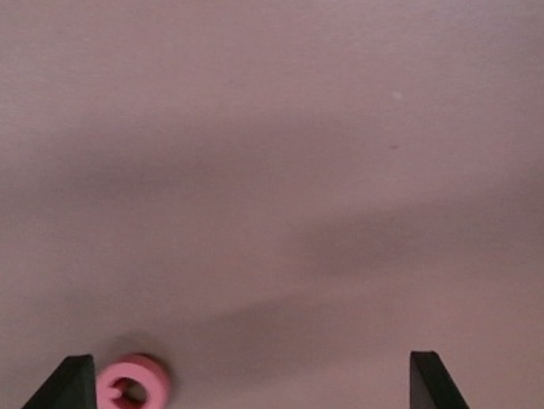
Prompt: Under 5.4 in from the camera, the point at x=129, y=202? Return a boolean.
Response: false

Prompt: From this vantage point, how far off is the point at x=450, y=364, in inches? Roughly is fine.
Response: Roughly 10 in.

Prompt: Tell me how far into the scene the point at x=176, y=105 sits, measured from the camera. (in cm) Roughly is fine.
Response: 22 cm, roughly.

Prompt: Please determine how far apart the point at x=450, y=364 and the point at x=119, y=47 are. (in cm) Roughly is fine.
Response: Roughly 20 cm.

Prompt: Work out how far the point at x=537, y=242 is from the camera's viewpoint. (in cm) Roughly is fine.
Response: 23 cm.

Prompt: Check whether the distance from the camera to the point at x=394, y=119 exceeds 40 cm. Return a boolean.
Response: false

